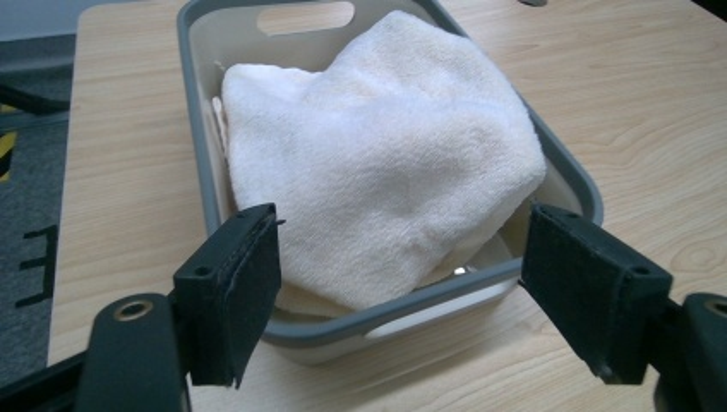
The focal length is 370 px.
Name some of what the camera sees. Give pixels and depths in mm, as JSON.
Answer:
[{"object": "towel", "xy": [386, 155], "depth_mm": 177}]

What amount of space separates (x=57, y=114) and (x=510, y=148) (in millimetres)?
1396

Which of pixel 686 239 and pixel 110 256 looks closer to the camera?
pixel 110 256

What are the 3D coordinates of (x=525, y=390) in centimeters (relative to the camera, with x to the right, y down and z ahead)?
(9.7, 11.1, 22.2)

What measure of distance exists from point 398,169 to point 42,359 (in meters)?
0.926

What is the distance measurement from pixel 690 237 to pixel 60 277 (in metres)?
0.460

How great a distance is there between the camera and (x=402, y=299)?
153 mm

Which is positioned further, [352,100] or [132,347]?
[352,100]

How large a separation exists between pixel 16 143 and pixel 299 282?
1307mm

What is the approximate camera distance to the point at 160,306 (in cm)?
6.5

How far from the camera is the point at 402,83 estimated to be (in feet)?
0.779

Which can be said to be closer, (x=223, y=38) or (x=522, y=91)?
(x=223, y=38)

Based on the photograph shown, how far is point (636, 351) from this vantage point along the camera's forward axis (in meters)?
0.070

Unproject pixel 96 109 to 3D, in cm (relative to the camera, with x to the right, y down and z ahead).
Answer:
(-23.3, -8.5, 32.2)

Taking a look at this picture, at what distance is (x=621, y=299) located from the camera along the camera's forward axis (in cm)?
6.8

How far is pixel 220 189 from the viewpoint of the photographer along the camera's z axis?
191 millimetres

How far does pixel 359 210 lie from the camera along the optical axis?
184 mm

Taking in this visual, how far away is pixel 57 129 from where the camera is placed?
1090 mm
